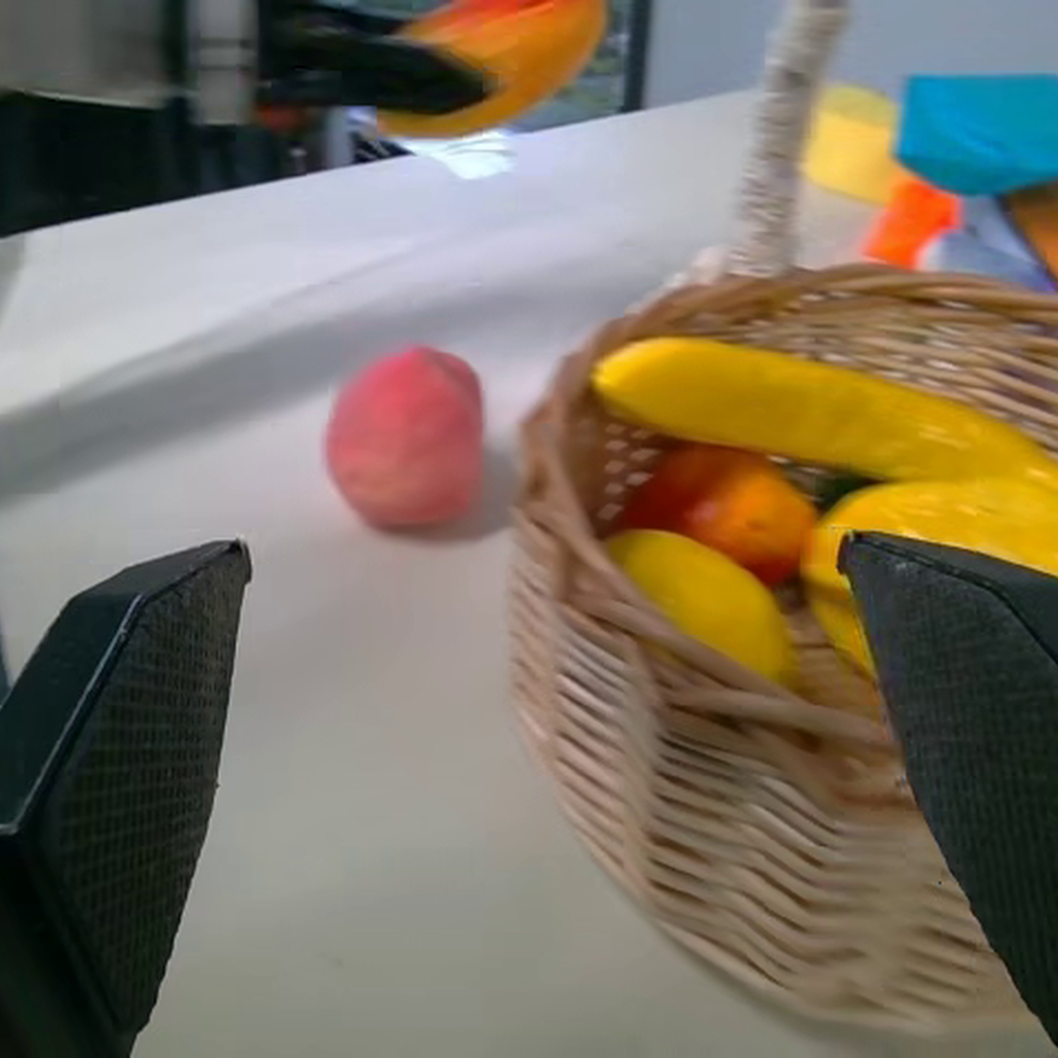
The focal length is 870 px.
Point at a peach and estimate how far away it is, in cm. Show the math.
Pixel: (406, 419)
Edge pixels: (405, 351), (405, 525)
Apparent size = 525 - 351 = 174 px
Real size ≈ 6.6 cm
Distance from the camera = focal length * real size / apparent size = 870 * 6.6 / 174 = 33.0 cm
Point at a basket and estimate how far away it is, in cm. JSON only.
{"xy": [750, 810], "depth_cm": 17.0}
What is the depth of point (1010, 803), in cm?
7.2
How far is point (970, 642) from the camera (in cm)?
7.8
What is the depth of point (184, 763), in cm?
7.7
